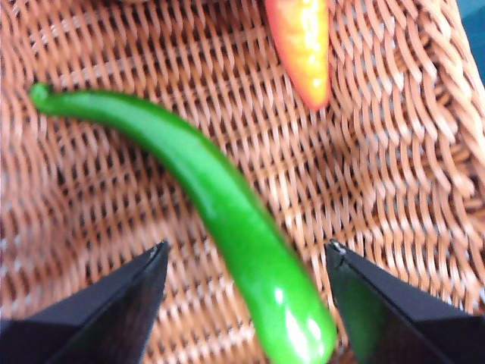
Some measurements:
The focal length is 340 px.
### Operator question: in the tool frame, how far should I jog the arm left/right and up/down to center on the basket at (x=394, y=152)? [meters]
Aligning the claw with the basket at (x=394, y=152) in the gripper's own frame takes 0.061 m to the right and 0.032 m up.

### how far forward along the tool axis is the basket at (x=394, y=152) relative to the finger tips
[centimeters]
Around 3.7 cm forward.

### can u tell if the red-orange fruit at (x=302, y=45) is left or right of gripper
Right!

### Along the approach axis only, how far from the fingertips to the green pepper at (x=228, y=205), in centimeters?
The green pepper at (x=228, y=205): 1.8 cm.

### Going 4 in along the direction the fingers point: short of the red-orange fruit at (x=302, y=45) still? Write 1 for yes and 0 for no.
0

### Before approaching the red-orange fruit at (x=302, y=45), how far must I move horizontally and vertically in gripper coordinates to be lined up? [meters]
It's 0.022 m to the right and 0.074 m up.

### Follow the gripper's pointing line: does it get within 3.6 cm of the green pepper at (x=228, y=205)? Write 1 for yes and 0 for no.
1

